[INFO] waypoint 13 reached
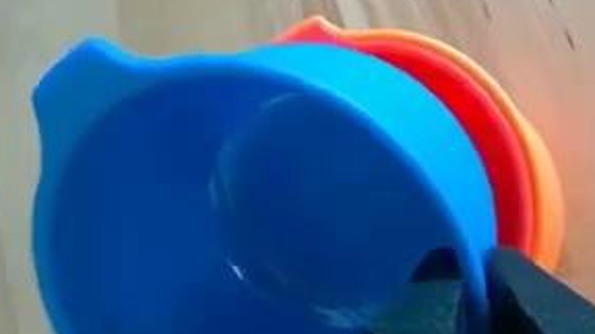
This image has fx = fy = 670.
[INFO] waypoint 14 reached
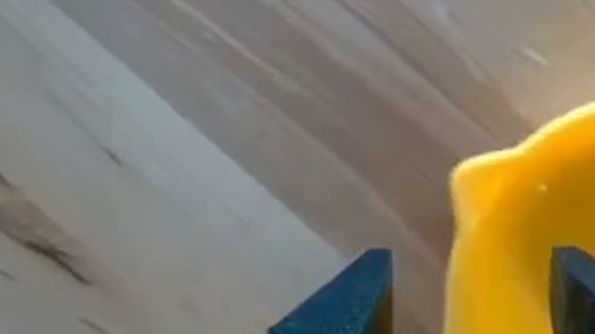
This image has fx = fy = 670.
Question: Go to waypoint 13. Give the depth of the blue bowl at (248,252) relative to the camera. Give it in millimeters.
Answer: 147

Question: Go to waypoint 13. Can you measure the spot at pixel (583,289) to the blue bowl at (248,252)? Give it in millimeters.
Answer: 95

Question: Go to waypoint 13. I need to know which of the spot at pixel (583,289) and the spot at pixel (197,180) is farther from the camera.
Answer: spot at pixel (583,289)

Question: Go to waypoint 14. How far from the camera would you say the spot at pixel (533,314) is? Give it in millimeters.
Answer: 135

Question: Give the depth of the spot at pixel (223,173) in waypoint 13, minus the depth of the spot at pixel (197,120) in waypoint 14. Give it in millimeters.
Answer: -21

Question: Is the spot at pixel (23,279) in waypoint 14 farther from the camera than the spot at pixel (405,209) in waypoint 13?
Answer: yes

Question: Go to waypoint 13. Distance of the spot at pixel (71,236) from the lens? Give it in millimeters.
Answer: 121

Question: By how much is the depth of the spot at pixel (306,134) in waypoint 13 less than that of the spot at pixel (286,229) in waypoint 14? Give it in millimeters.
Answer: 28

